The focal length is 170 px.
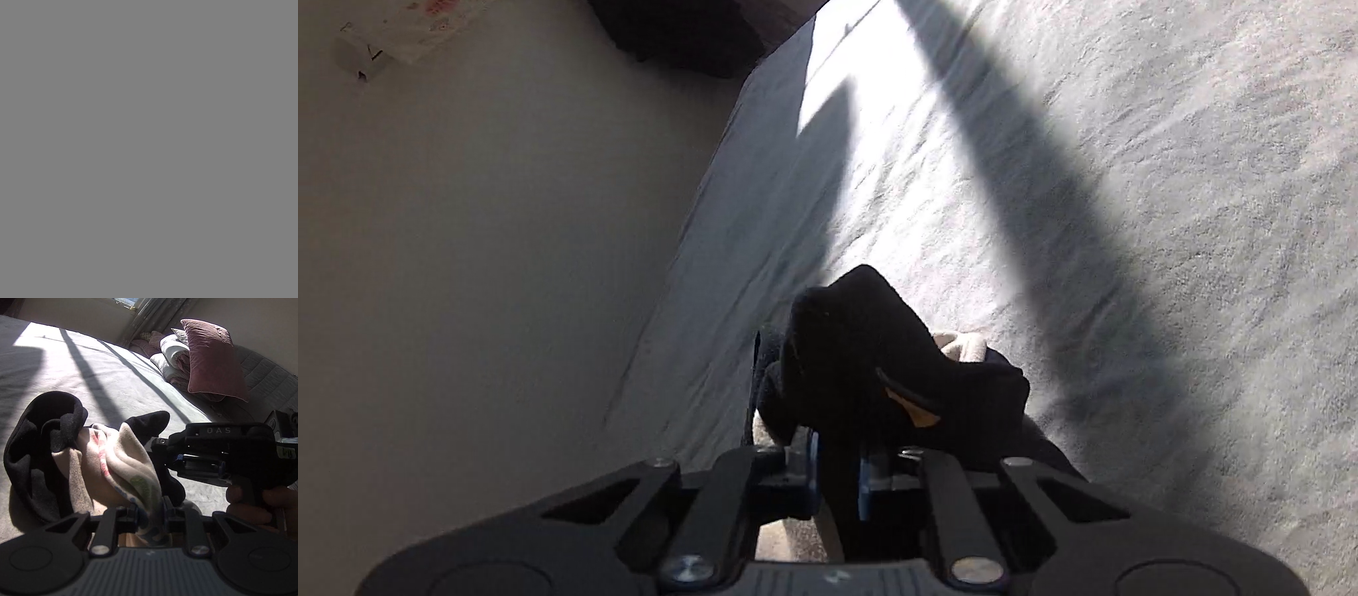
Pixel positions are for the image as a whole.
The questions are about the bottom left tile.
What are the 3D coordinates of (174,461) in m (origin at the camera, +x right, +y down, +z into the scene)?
(0.029, 0.017, 0.198)

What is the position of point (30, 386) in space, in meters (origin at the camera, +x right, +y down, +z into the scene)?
(-0.253, -0.135, 0.290)

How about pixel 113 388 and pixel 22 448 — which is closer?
pixel 22 448

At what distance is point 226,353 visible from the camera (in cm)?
89.2

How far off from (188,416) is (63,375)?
0.49 m

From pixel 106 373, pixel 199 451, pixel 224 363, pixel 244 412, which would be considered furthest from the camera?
pixel 244 412

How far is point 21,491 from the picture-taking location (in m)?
0.13

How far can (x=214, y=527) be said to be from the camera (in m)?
0.08

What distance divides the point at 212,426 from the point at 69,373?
442 mm

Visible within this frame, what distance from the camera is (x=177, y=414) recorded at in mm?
632

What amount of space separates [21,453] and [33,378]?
26.9cm

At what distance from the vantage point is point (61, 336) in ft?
2.57

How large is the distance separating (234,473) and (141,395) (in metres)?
0.48

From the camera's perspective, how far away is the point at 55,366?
42.1cm

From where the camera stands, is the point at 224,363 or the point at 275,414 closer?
the point at 275,414

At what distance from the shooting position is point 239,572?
40 millimetres

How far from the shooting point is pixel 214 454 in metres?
0.16
